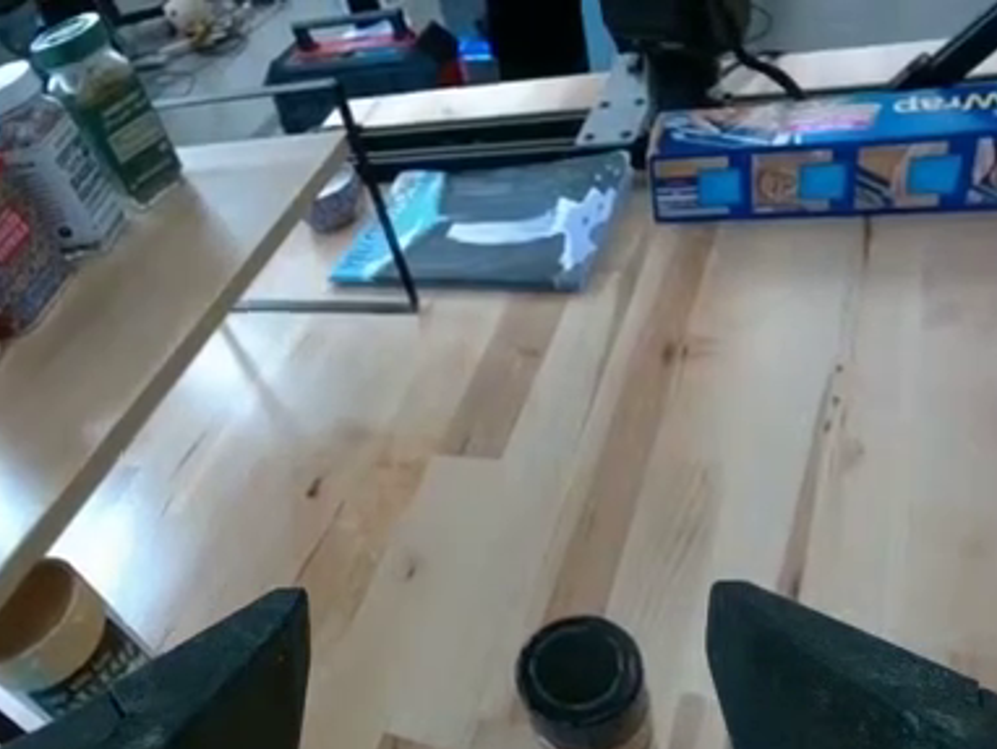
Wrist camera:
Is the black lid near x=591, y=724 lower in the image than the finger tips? yes
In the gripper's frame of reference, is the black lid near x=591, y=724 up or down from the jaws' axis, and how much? down 120 millimetres
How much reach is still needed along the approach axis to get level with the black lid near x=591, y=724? 142 millimetres
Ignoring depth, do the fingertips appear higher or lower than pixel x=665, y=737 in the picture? higher
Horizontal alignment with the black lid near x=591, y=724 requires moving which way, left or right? right
